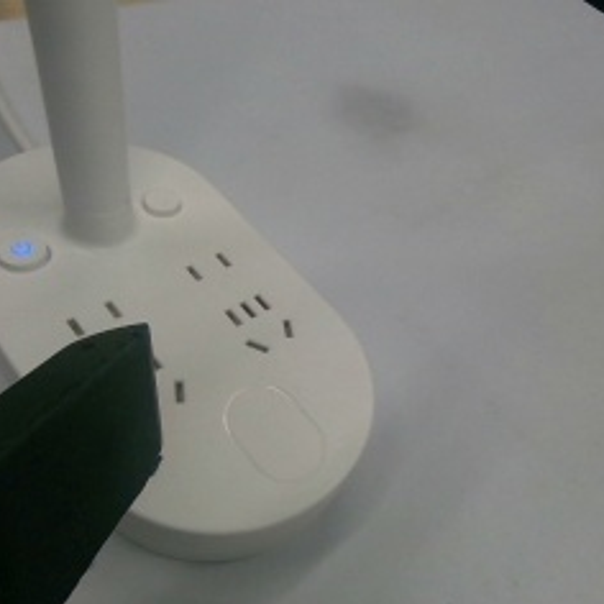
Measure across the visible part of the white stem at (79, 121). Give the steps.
Real span ≈ 2.1 cm
Endpoints: (49, 124), (123, 117)
Span in pixels = √((123 - 49)² + (124 - 117)²) = 74 px
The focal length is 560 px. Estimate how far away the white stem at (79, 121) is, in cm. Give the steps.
Depth = focal length × real span / span in pixels = 560 × 2.1 / 74 = 15.9 cm
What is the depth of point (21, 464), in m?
0.06
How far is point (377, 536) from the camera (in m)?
0.20
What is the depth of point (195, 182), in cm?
23.2
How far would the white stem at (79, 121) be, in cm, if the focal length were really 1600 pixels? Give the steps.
Depth = focal length × real span / span in pixels = 1600 × 2.1 / 74 = 45.4 cm
